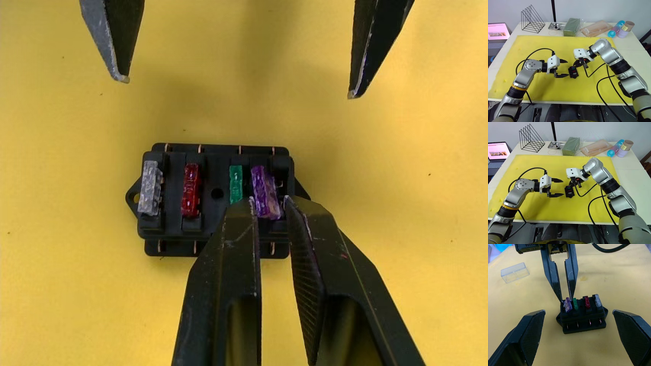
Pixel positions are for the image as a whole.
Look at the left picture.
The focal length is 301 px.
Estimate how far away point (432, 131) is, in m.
0.152
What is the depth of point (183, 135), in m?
0.143
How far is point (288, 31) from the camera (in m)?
0.157
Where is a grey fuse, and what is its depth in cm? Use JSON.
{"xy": [151, 187], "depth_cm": 11.6}
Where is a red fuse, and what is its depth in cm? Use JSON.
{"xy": [190, 189], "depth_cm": 12.1}
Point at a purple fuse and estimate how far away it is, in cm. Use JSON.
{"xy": [262, 191], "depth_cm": 11.9}
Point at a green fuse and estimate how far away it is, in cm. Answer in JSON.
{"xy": [236, 183], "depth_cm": 12.4}
